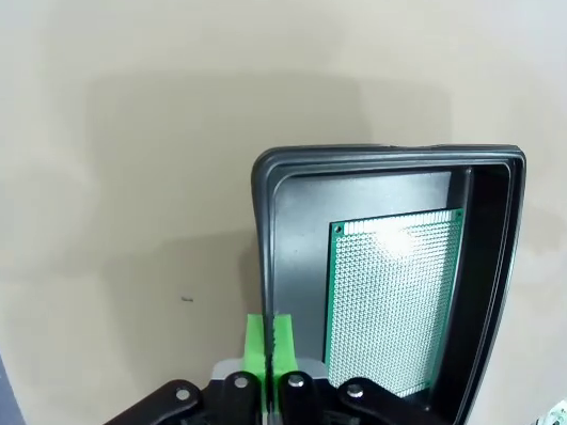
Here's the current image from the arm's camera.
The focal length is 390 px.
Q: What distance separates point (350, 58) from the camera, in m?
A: Point (350, 58) has a depth from the camera of 0.20 meters.
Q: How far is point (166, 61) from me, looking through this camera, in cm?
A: The range from the camera to point (166, 61) is 17 centimeters.
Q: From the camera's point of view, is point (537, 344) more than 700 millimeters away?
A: no
